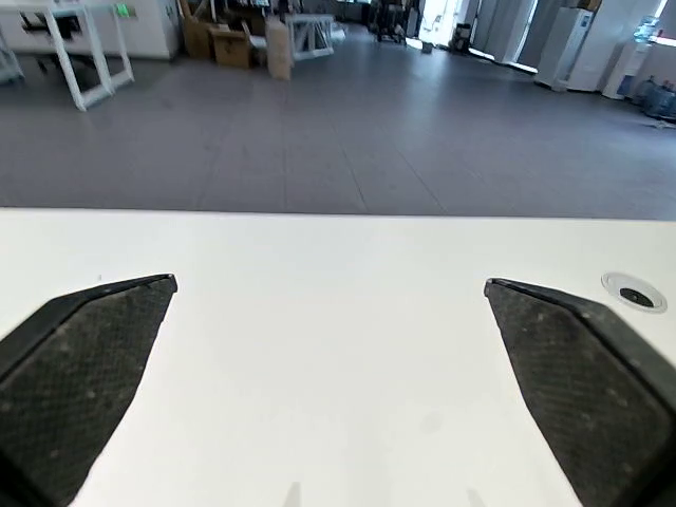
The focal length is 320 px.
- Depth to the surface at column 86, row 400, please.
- approximately 67 mm
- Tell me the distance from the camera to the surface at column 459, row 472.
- approximately 198 mm
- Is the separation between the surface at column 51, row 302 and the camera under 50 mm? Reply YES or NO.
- NO
